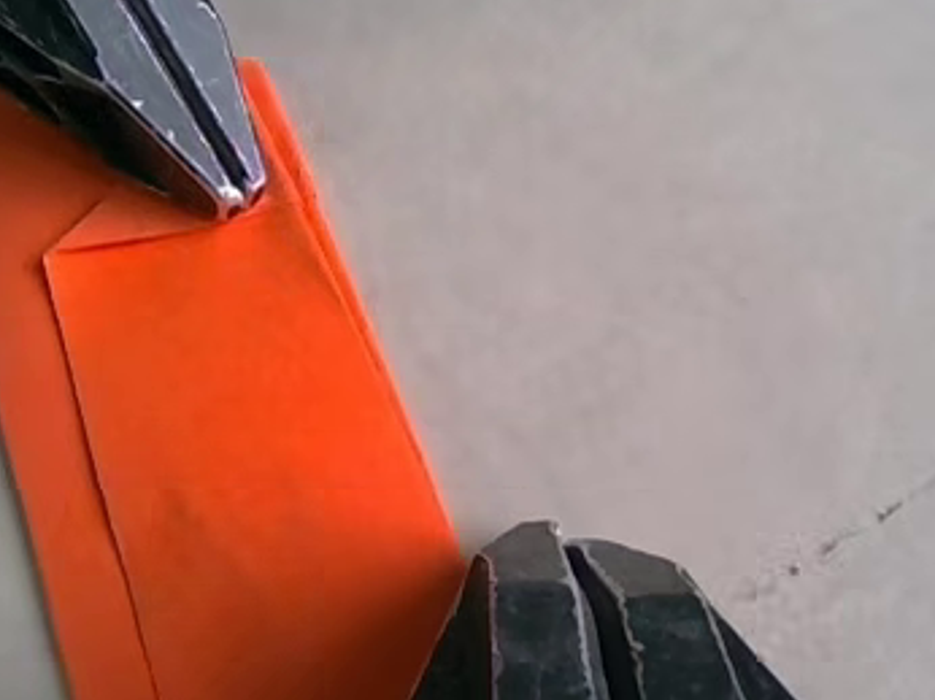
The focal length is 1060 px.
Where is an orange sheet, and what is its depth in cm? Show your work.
Location: (241, 539)
Edges: (23, 495), (397, 396)
Apparent size = √((397 - 23)² + (495 - 396)²) = 387 px
True size ≈ 4.1 cm
Depth = focal length × true size / apparent size = 1060 × 4.1 / 387 = 11.2 cm
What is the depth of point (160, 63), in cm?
11.8
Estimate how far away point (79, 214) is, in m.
0.130
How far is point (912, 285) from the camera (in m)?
0.123
